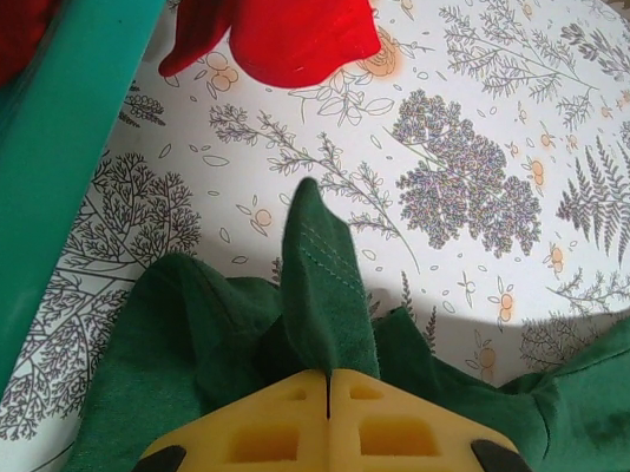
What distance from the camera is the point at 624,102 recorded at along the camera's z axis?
376 mm

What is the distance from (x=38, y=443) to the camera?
156mm

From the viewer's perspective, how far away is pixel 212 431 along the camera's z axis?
0.069m

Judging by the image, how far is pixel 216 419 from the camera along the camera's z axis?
72 millimetres

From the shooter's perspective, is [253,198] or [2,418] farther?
[253,198]

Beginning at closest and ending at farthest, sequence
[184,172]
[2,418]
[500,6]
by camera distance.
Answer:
[2,418]
[184,172]
[500,6]

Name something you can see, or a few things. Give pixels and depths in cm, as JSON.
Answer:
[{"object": "red t-shirt", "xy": [293, 5], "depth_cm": 11.9}, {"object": "teal basket", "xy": [32, 175], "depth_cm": 7.0}]

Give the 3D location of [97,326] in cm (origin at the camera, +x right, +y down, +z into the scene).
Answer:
(-7.9, 3.3, 16.8)

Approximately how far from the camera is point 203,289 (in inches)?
6.79

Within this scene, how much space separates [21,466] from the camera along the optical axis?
0.153m

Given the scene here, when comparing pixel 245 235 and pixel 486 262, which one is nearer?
pixel 245 235

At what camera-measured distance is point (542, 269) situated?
0.974 feet

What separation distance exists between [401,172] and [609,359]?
0.658 feet

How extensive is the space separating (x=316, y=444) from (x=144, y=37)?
7.4 centimetres

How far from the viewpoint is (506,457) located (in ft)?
0.198

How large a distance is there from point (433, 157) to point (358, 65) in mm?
67

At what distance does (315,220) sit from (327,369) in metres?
0.033

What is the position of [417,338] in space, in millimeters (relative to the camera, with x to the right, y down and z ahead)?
(50, 50, 227)
